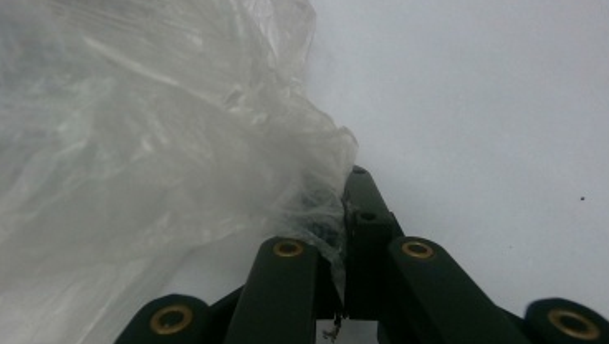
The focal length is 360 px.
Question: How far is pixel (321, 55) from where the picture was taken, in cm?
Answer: Somewhere near 15.8 cm.

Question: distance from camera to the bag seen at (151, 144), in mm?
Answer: Maybe 112 mm.

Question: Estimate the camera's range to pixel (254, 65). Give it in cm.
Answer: 14.0 cm.

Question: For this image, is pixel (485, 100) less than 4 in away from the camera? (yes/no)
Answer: No.

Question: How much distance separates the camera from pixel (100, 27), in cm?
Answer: The depth is 14.5 cm.

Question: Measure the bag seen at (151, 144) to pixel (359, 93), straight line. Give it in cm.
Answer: approx 8.5 cm

